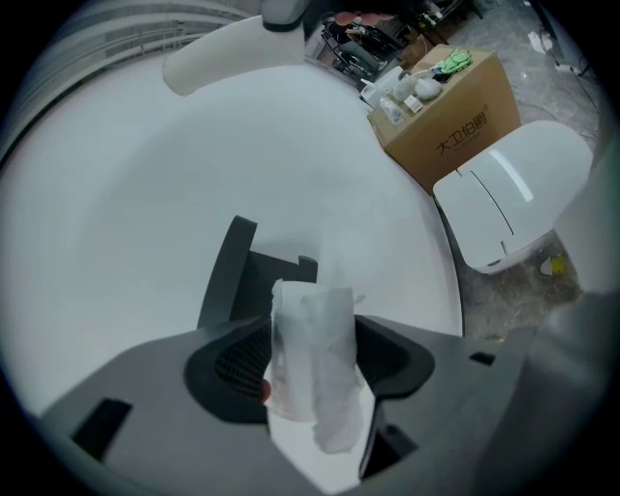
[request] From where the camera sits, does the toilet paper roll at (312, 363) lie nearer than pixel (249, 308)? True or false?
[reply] true
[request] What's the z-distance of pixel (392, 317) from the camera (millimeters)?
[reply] Its depth is about 273 mm.
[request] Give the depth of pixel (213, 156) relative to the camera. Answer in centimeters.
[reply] Maybe 20.8 cm.
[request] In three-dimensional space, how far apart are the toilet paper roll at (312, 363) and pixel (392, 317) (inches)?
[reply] That's roughly 11.4 in.
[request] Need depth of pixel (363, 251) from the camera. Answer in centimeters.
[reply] Roughly 29.6 cm from the viewpoint.
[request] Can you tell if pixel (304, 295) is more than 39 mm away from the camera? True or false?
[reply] true
